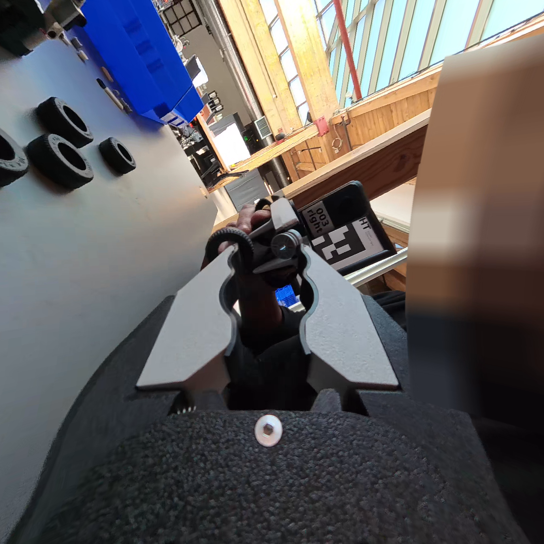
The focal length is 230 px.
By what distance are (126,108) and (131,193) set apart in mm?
191

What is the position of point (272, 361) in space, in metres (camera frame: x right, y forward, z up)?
(0.001, 0.317, -0.125)

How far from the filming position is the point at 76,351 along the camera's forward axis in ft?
0.339

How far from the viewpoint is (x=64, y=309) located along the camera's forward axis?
0.108m

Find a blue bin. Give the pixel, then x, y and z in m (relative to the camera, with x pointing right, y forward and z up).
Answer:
(141, 59), at (-0.194, 0.339, 0.316)

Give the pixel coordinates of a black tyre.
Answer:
(229,244)

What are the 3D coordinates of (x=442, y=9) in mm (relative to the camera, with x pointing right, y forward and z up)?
(2508, 3348, 3850)

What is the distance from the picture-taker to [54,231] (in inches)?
4.83

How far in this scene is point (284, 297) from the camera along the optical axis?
2530mm

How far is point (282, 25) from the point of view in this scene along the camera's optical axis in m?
4.256

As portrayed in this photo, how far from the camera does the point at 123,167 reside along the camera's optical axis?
21.5 cm

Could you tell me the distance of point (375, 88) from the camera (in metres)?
4.803

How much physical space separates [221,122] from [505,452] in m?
6.023

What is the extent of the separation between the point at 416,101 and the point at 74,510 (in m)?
4.167

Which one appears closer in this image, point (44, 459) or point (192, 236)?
point (44, 459)

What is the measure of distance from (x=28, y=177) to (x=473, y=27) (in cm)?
504.9

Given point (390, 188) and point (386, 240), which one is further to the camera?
point (390, 188)

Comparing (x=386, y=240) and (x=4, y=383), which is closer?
(x=4, y=383)

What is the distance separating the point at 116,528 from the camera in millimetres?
38
